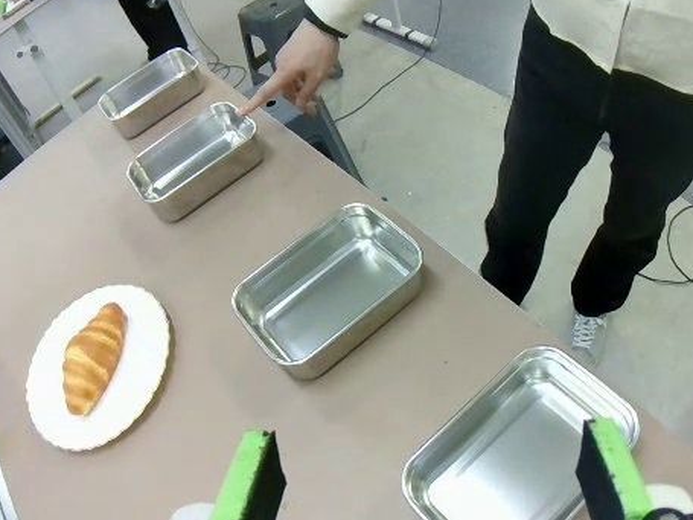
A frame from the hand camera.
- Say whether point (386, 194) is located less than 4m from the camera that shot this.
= Yes.
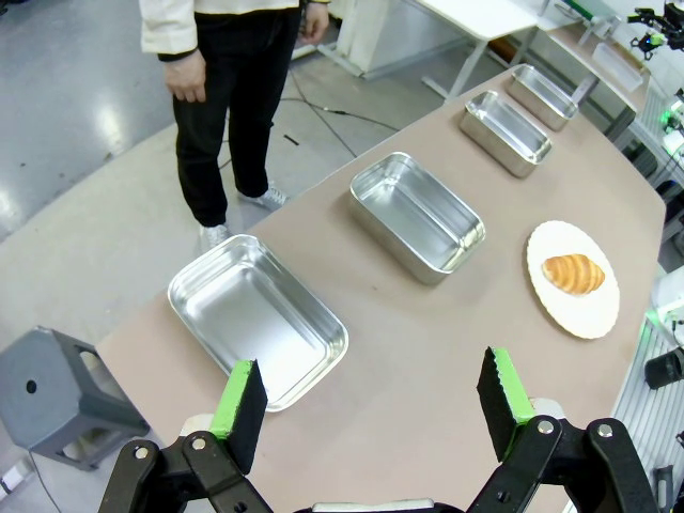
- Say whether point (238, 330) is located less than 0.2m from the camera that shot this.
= No.
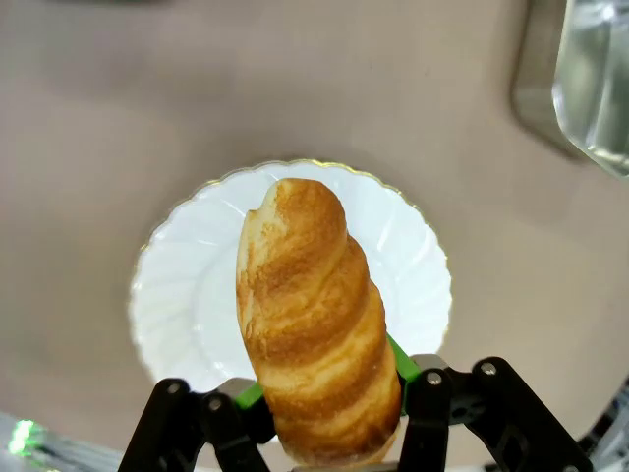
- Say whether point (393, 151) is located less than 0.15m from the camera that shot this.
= No.
